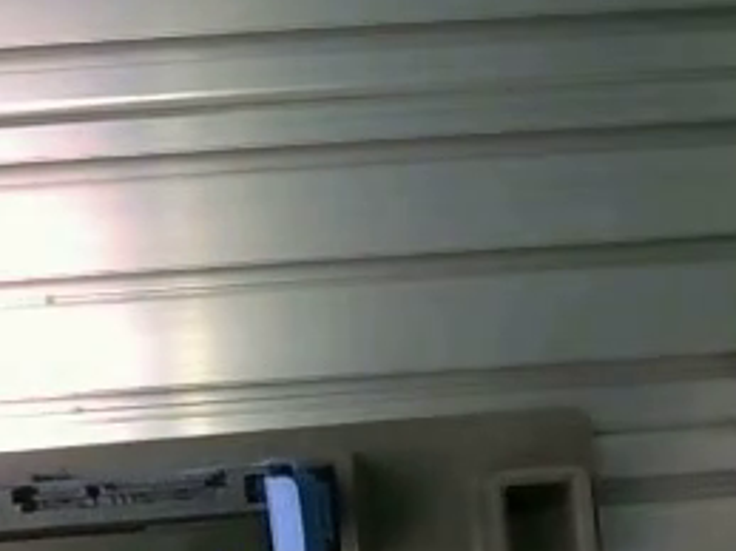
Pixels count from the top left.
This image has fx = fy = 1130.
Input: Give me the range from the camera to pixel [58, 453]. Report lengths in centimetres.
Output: Roughly 36.8 centimetres from the viewpoint.
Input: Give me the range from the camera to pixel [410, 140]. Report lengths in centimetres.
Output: Roughly 38.8 centimetres from the viewpoint.
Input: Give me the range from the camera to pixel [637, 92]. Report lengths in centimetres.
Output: Roughly 39.0 centimetres from the viewpoint.
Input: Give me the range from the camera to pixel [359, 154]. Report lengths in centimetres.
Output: Roughly 38.7 centimetres from the viewpoint.
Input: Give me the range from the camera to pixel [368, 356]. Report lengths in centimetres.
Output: Roughly 37.4 centimetres from the viewpoint.
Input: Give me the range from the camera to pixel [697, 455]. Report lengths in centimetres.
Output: Roughly 36.7 centimetres from the viewpoint.
